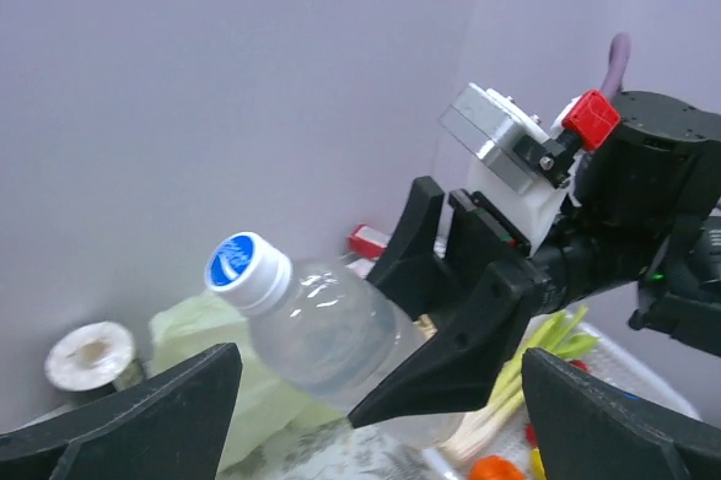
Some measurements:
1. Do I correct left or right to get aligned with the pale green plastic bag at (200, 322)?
left
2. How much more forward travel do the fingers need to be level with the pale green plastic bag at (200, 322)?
0.199 meters
